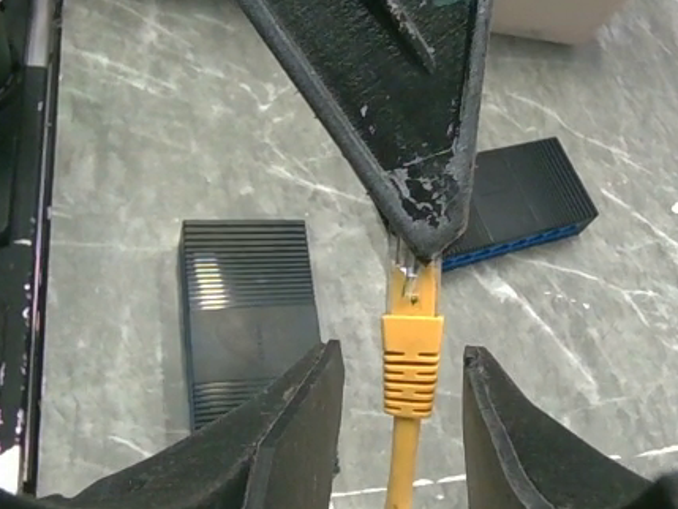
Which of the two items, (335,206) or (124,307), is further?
(335,206)

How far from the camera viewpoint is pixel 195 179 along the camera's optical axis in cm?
41.7

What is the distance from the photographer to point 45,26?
0.440 metres

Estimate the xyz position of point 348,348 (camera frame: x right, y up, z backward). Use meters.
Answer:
(0.006, -0.053, -0.391)

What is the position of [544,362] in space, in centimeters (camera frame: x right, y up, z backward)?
(12.9, -6.8, -41.7)

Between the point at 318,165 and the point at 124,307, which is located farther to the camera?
the point at 318,165

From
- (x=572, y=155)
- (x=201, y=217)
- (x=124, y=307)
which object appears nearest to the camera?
(x=124, y=307)

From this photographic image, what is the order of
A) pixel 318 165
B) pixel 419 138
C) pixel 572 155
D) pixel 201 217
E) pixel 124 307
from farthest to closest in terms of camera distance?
pixel 572 155 → pixel 318 165 → pixel 201 217 → pixel 124 307 → pixel 419 138

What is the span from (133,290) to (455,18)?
28.2 centimetres

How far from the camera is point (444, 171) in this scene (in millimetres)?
138

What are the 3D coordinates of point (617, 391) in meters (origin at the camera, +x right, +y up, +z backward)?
(0.178, -0.088, -0.420)

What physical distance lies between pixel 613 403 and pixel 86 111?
365mm

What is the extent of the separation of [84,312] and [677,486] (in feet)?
1.200

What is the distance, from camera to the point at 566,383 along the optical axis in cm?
41.4

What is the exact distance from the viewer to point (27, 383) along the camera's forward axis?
1.128 feet

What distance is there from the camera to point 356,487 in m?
0.356

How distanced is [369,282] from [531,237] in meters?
0.110

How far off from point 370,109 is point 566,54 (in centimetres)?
47.7

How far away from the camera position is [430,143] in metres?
0.138

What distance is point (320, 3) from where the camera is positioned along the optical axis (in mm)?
138

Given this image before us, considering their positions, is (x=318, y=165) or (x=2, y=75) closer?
(x=2, y=75)

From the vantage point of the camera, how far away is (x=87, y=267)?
378 mm

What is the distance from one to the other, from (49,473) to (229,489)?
0.291 metres
